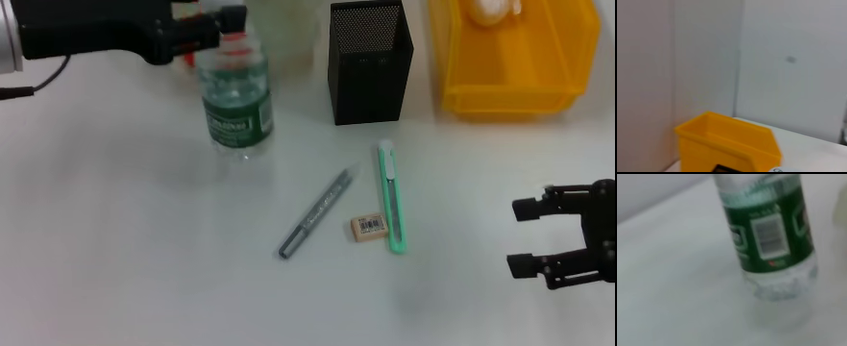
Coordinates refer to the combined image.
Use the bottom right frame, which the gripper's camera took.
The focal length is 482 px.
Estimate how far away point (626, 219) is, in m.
0.923
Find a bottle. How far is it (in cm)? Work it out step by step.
Pixel: (764, 217)
Opposite edges: (727, 218), (805, 202)
Apparent size = sqrt((805 - 727)^2 + (218 - 202)^2) = 80 px
Actual size: about 6.2 cm
Distance from the camera = focal length * actual size / apparent size = 482 * 6.2 / 80 = 37.4 cm
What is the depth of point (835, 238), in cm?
56.5
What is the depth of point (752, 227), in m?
0.379
